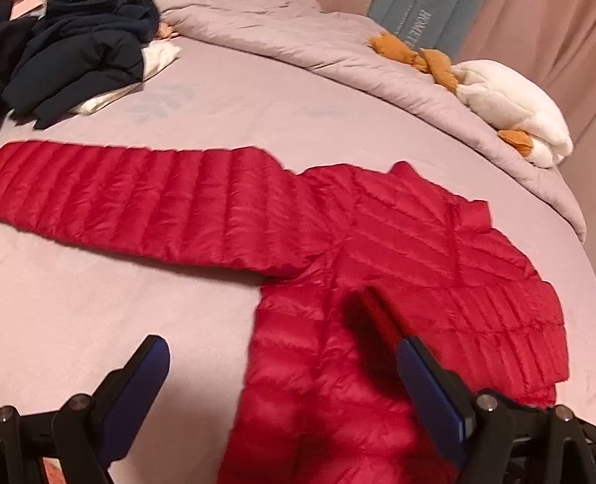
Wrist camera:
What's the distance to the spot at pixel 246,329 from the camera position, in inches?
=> Maybe 9.7 inches.
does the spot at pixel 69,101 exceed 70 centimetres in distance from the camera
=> No
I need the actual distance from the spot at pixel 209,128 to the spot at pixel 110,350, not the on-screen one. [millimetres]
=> 330 millimetres
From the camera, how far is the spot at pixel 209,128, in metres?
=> Approximately 0.409 metres.
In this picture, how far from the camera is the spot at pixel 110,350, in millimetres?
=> Estimated at 195 millimetres.
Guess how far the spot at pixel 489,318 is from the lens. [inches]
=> Depth: 11.2 inches.
